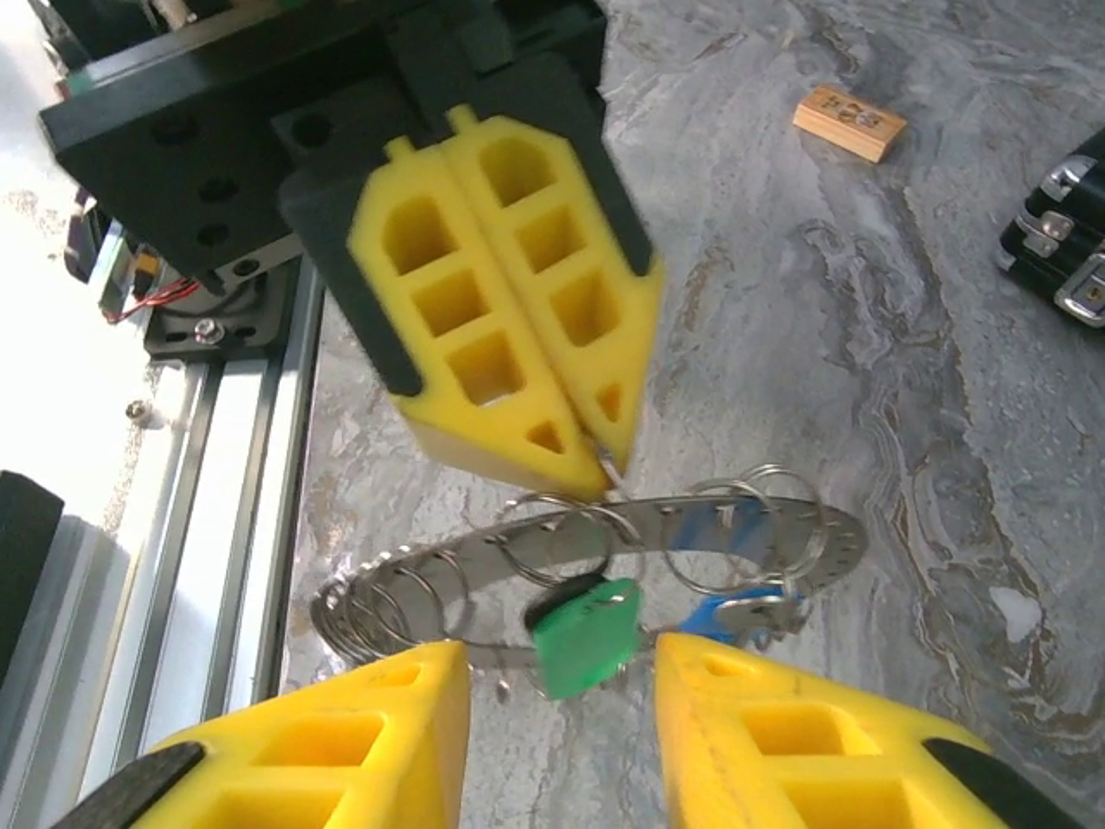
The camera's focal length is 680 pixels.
the green-tagged key distance from lens (inches):
5
spatial distance the small wooden block at [850, 121] to the black rectangular case at [1062, 242] (inches):
6
